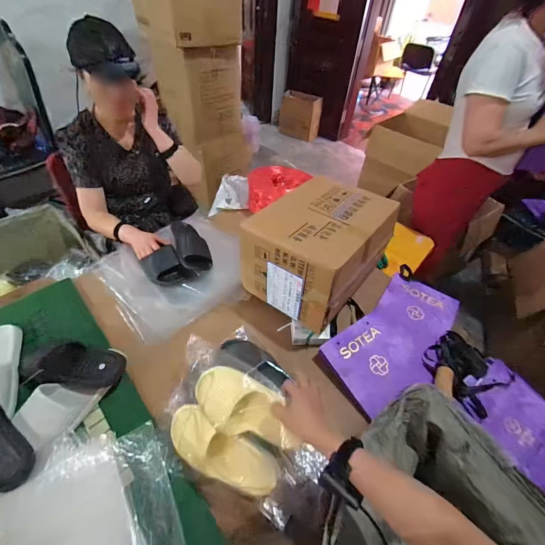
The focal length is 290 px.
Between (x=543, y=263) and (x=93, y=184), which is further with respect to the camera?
(x=543, y=263)

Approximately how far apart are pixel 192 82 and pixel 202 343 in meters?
1.454

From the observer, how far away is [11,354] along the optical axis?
0.697 meters

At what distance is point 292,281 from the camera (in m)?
0.713

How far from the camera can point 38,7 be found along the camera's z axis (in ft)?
5.112

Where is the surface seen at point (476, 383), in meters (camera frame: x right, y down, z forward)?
(0.477, 0.258, 0.680)

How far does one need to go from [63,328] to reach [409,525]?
2.820 feet

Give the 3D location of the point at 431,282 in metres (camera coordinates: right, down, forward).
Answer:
(0.886, 0.054, 1.624)

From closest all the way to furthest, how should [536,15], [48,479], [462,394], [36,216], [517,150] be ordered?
1. [48,479]
2. [462,394]
3. [536,15]
4. [517,150]
5. [36,216]

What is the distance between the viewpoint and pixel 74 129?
0.918m

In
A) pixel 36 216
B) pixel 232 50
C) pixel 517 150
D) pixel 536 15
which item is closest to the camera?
pixel 536 15

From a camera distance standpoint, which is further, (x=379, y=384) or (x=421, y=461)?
(x=379, y=384)

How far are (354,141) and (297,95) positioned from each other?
0.634 meters

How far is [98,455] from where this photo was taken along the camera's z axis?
57.1 cm

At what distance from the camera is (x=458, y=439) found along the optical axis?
0.553 metres

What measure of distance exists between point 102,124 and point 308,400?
3.403ft

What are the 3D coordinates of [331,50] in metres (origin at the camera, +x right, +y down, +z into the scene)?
(0.446, -1.692, 2.220)

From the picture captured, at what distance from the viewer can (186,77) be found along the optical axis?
1.494m

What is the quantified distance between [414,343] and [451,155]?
0.659 metres

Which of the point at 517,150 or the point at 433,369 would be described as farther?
the point at 517,150

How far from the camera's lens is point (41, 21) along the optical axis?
1.599 meters

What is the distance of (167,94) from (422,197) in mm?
1466

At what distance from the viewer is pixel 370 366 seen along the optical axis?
73.0 centimetres
